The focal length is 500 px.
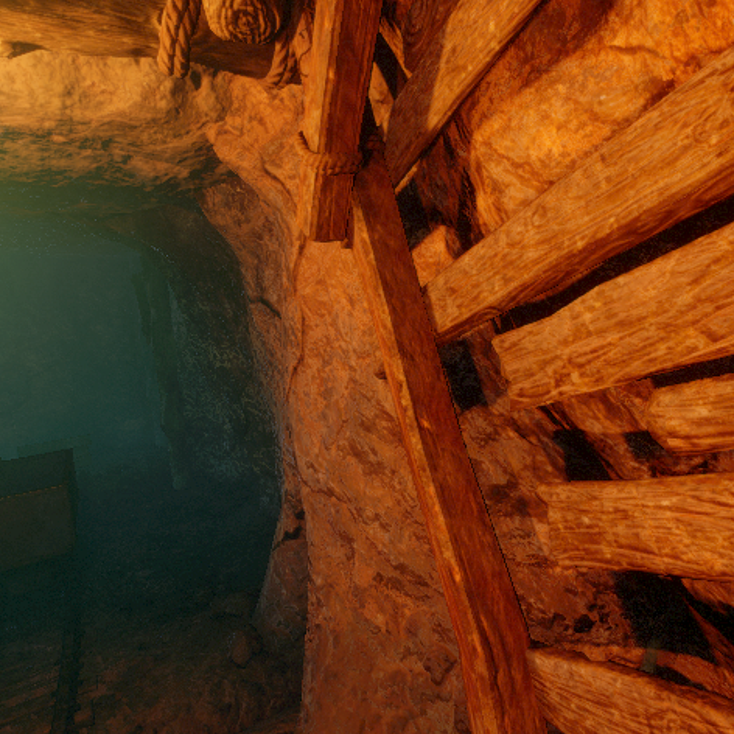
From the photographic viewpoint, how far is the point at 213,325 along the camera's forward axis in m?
6.78

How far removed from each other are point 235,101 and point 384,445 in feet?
8.31

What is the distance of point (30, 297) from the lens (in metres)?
10.8

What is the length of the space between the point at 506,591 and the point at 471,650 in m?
0.23

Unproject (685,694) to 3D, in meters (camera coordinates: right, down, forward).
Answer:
(0.78, 0.81, 1.22)

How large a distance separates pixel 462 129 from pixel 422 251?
2.41 ft

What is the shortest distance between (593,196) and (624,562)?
95 cm

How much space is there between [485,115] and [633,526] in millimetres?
1385

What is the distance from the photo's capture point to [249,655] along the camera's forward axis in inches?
175

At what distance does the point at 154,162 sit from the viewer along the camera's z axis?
4014 millimetres

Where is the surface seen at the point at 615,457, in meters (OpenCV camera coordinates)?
(0.88, 0.32, 1.76)

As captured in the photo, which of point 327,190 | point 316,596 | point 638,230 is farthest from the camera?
point 316,596

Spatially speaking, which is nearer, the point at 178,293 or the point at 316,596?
the point at 316,596

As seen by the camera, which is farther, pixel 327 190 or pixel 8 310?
pixel 8 310

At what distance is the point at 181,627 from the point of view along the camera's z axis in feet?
16.9

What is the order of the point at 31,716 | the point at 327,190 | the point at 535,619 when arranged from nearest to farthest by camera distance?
the point at 327,190, the point at 535,619, the point at 31,716

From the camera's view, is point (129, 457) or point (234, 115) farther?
point (129, 457)

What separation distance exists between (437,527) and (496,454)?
0.83 metres

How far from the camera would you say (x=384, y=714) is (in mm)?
3001

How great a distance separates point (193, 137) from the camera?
3620mm

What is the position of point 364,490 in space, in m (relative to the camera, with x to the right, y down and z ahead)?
(-0.02, 0.83, 3.34)

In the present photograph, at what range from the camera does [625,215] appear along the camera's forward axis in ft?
3.81

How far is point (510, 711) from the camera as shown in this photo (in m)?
1.63
